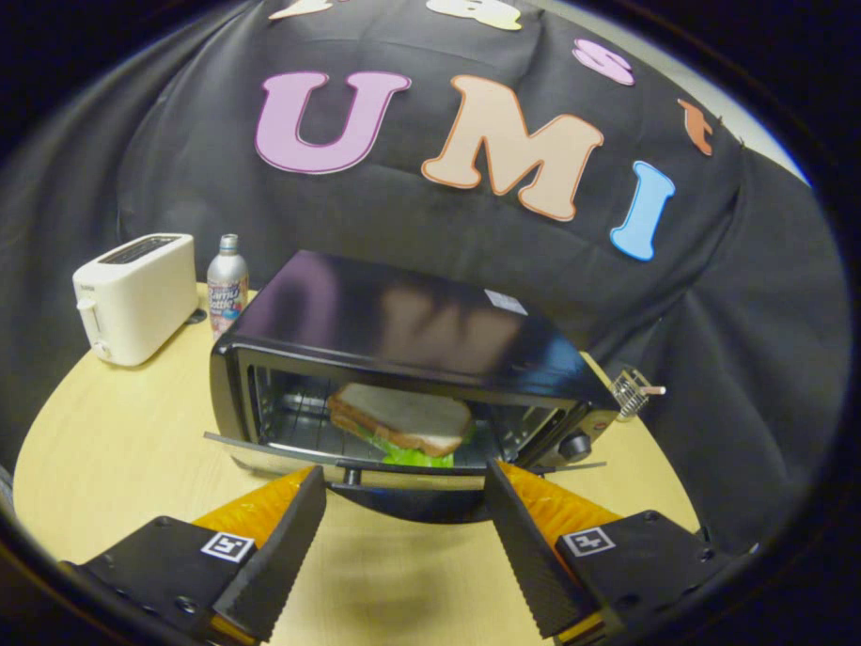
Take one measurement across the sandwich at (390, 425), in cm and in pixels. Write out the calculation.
Real span ≈ 12.1 cm
Endpoints: (331, 417), (465, 436)
Span in pixels = √((465 − 331)² + (436 − 417)²) = 135 px
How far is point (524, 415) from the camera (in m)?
0.277
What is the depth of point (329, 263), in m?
0.313
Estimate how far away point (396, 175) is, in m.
0.500
